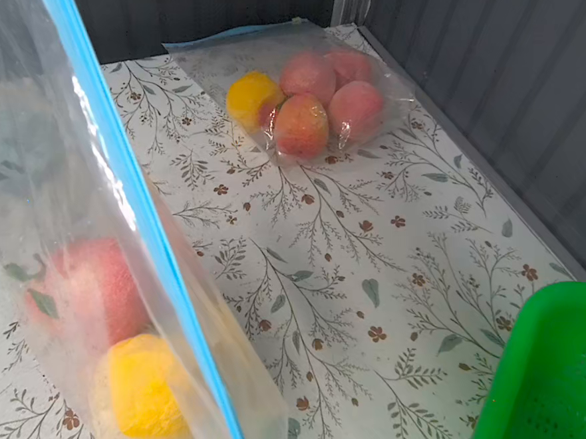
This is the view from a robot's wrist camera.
please estimate depth for the peach at column 302, row 117
In cm, please. 53.0 centimeters
Is the peach at column 302, row 117 more than 14 centimeters wide, edge to edge? Answer yes or no. no
